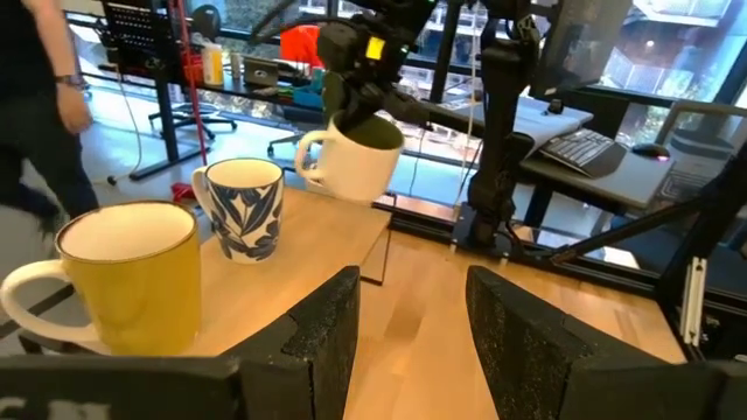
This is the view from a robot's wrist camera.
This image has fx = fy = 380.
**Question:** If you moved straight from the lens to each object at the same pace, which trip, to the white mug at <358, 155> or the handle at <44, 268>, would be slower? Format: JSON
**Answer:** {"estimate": "the white mug"}

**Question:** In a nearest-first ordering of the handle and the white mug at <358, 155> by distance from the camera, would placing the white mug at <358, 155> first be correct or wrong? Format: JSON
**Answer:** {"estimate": "wrong"}

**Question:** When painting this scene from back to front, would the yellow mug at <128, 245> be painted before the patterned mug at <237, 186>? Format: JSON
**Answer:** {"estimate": "no"}

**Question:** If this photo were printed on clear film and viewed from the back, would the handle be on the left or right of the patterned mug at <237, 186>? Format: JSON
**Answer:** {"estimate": "right"}

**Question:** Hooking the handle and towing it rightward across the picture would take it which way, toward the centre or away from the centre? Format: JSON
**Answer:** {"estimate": "toward the centre"}

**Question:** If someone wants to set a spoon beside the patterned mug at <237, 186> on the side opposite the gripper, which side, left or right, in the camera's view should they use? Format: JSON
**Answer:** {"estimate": "left"}

